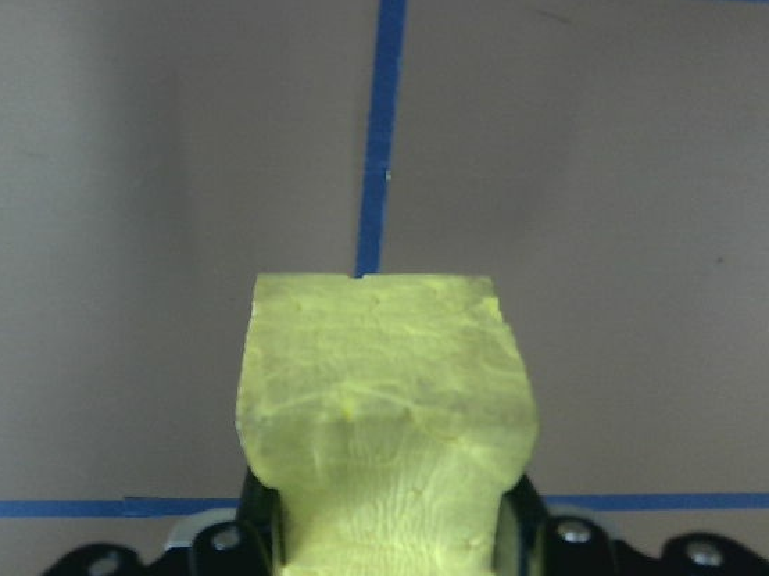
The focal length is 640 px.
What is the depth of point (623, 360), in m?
0.287
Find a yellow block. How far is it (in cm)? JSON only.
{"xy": [381, 410], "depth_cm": 12.4}
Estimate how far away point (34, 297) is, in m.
0.259
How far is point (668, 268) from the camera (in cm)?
27.3
